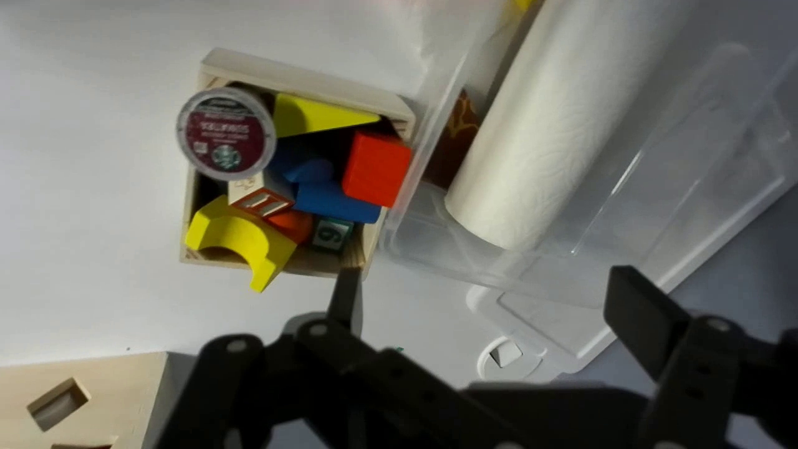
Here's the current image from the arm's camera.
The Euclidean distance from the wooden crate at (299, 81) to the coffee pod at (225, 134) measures 2.6 inches.
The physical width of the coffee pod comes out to 2.0 inches.
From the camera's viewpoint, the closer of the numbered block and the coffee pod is the coffee pod.
